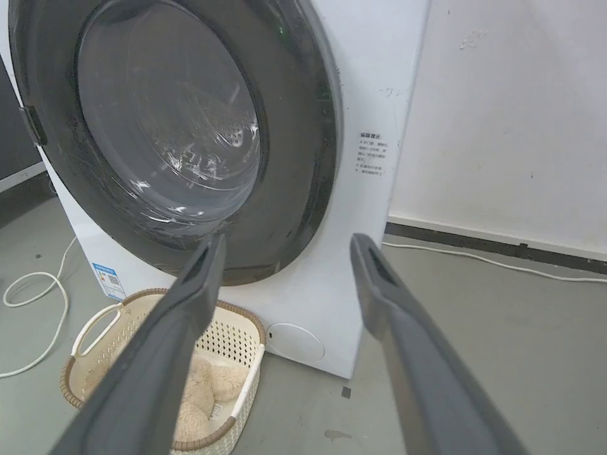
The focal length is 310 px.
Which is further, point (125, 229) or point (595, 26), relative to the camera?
point (595, 26)

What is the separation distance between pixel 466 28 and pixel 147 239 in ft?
2.569

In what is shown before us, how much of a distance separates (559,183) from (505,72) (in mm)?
312

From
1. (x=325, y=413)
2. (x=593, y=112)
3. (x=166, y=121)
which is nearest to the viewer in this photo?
(x=166, y=121)

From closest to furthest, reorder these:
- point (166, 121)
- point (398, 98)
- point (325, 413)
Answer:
point (398, 98) < point (166, 121) < point (325, 413)

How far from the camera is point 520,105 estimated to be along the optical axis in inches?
28.69

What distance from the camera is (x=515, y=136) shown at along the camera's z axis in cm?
76.6

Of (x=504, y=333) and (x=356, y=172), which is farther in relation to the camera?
(x=504, y=333)

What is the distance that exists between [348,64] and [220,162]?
0.781ft

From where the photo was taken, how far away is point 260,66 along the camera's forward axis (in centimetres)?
30.2

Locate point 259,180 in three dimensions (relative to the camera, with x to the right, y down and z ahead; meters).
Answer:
(-0.055, -0.057, 0.374)

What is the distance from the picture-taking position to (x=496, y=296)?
82.1 centimetres

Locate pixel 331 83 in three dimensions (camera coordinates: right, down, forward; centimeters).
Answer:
(2.4, -13.0, 28.0)

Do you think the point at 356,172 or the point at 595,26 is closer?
the point at 356,172

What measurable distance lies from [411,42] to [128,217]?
0.468 m

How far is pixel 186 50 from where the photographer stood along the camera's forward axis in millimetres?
372

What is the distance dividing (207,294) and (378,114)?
0.930 ft

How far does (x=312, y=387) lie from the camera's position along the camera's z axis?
0.609 metres

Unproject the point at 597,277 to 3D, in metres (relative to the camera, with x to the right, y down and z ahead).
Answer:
(0.794, 0.136, 0.866)

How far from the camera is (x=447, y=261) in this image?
93.1 centimetres

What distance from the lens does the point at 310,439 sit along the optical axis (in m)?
0.534

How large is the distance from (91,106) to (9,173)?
2.809 ft

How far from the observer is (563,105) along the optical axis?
706 mm
